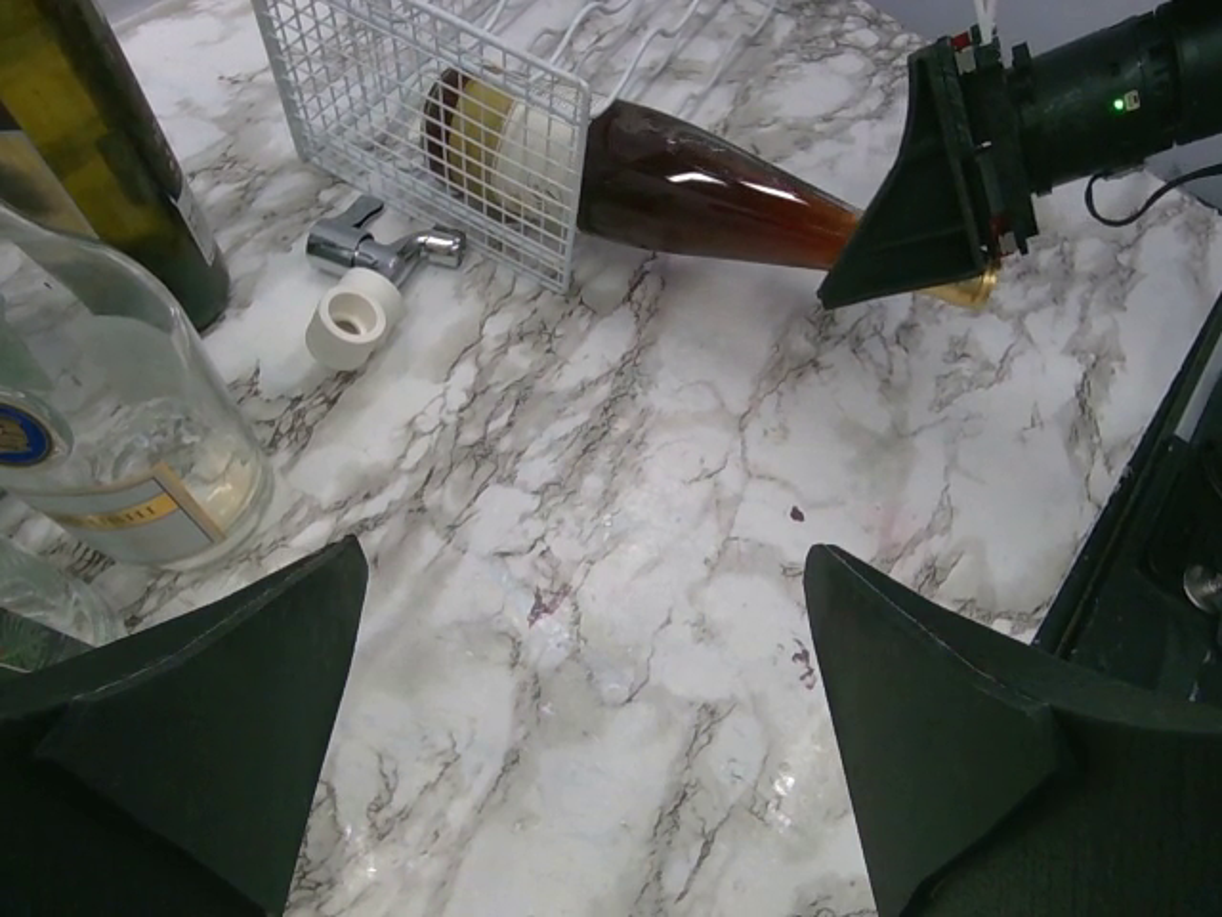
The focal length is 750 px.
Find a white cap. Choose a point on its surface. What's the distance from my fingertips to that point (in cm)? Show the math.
Where the fingertips would meet: pixel (583, 563), depth ≈ 14.9 cm
White cap: pixel (358, 310), depth ≈ 39.0 cm
Ahead = object depth - fingertip depth = 39.0 - 14.9 = 24.1 cm
Right of the fingertips ≈ -12.9 cm
Down from the fingertips ≈ -10.1 cm
Distance = √(ahead² + right² + down²) = √(24.1² + (-12.9)² + (-10.1)²) = 29.1 cm
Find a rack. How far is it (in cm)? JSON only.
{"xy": [451, 109], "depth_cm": 39.3}
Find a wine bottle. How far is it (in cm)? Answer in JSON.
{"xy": [673, 190], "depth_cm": 39.8}
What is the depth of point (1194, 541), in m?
0.439
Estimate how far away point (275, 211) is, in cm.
46.5
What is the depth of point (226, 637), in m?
0.098
